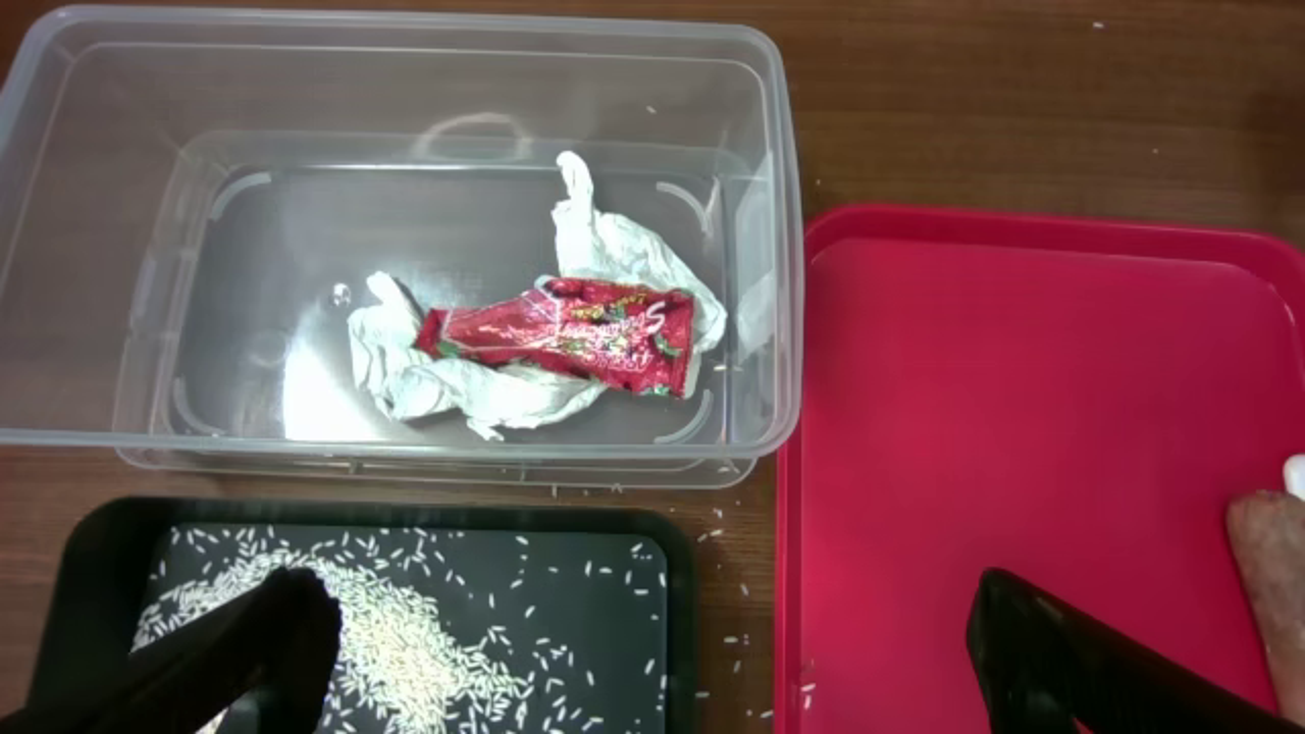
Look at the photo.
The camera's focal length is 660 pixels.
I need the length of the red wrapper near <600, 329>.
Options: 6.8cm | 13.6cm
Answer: 13.6cm
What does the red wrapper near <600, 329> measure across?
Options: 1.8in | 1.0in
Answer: 1.8in
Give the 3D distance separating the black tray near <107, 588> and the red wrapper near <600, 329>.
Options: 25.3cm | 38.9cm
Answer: 25.3cm
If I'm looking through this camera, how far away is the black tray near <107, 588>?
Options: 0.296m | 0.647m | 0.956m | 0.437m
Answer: 0.296m
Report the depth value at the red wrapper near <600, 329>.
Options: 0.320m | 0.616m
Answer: 0.320m
